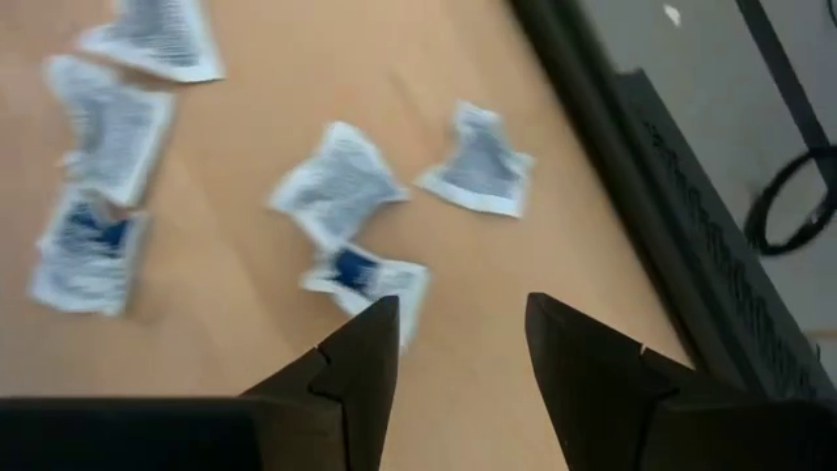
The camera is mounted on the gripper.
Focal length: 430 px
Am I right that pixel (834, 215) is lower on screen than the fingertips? No.
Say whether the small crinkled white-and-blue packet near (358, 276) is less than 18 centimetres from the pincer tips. Yes.
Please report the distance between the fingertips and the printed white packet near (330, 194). I estimate 8.7 centimetres.
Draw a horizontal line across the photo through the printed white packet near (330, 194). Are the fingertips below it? Yes.
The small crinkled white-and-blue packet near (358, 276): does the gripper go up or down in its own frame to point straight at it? You'd move down.
